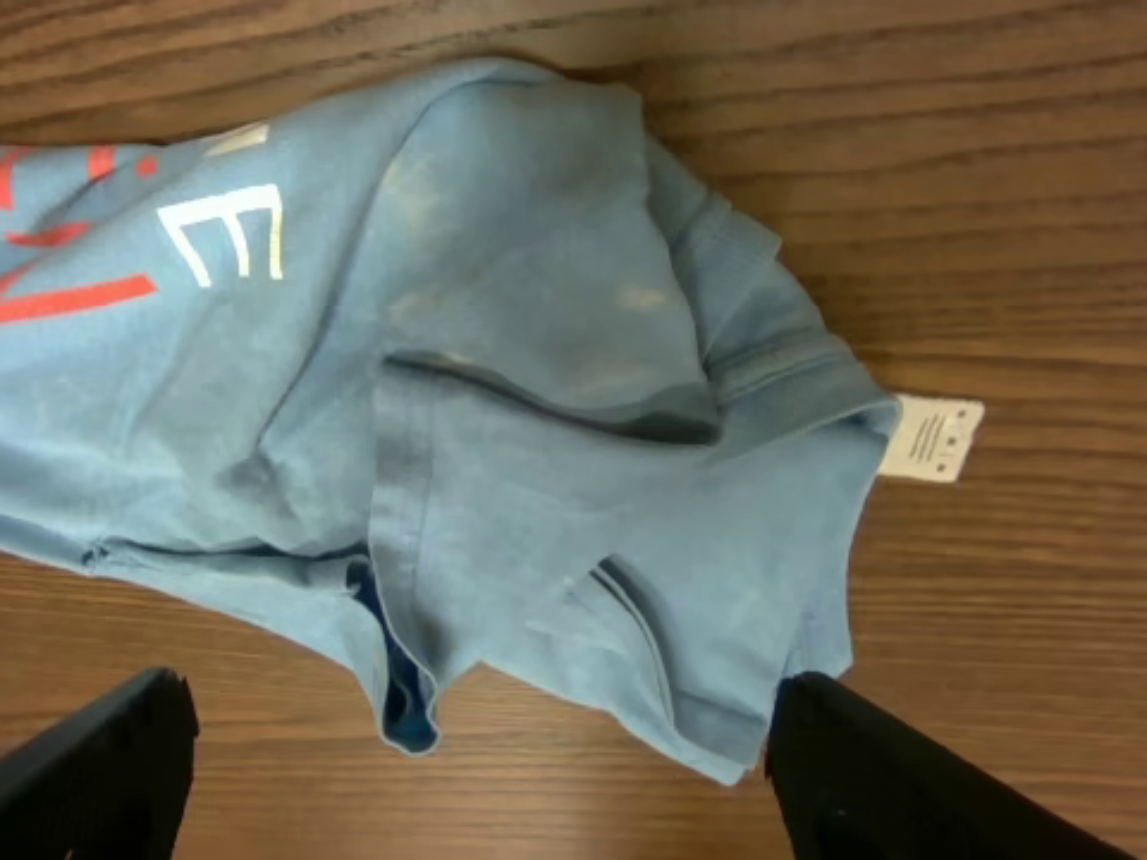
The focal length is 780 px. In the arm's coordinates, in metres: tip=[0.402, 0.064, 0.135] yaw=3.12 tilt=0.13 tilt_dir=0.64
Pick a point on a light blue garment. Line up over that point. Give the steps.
Light blue garment: at (362, 369)
Where the gripper would land: (530, 346)
Error right in the image ≈ -0.046 m
Error up in the image ≈ -0.013 m
Image right, in the arm's axes = (cos(yaw), sin(yaw)) = (cos(3.12), sin(3.12)) = (-1.000, 0.022)
Image up, in the arm's axes = (-sin(yaw), cos(yaw)) = (-0.022, -1.000)
Move = error right × image right + error up × image up = -0.046 × (-1.000, 0.022) + (-0.013) × (-0.022, -1.000) = (0.046, 0.012) m
New position = tip + move = (0.402, 0.064) + (0.046, 0.012) = (0.448, 0.076) m
Distance to move = √(0.046² + 0.012²) = 0.048 m
Lined up before moving (within 0.02 m)? 0.048 ≥ 0.02, so no
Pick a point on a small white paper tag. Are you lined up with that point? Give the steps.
Small white paper tag: at (935, 431)
Where the gripper would land: (530, 346)
Error right in the image ≈ 0.116 m
Error up in the image ≈ -0.031 m
Image right, in the arm's axes = (cos(yaw), sin(yaw)) = (cos(3.12), sin(3.12)) = (-1.000, 0.022)
Image up, in the arm's axes = (-sin(yaw), cos(yaw)) = (-0.022, -1.000)
Move = error right × image right + error up × image up = 0.116 × (-1.000, 0.022) + (-0.031) × (-0.022, -1.000) = (-0.115, 0.034) m
New position = tip + move = (0.402, 0.064) + (-0.115, 0.034) = (0.287, 0.098) m
Distance to move = √((-0.115)² + 0.034²) = 0.120 m
Lined up (within 0.02 m)? 0.120 ≥ 0.02, so no
